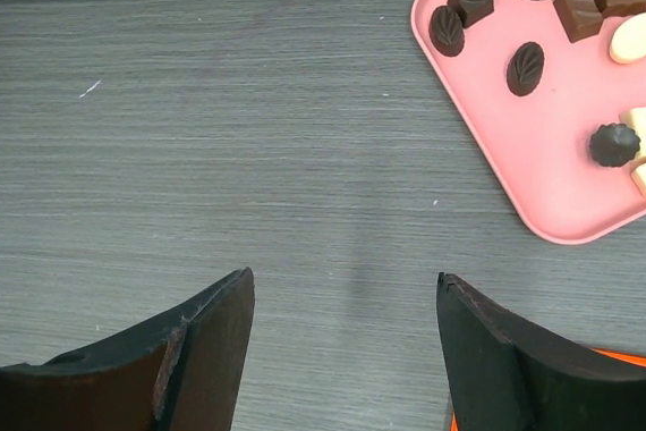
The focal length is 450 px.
Question: how far is the dark ridged chocolate at 526,65 in front of gripper along the direction its pointing
Answer in m. A rough figure will do.
Answer: ~0.20 m

Question: The pink tray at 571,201: how far in front of the fingers, along the direction the hand points (m)? A rough figure will do.
Answer: ~0.13 m

Question: Relative to the gripper, how far over to the left or right is the dark ridged chocolate at 526,65 (m)? A rough figure will do.
Answer: right by 0.12 m

Question: My fingers vs the pink tray: how far apart, left to right (m)? A rough figure will do.
Answer: right by 0.15 m

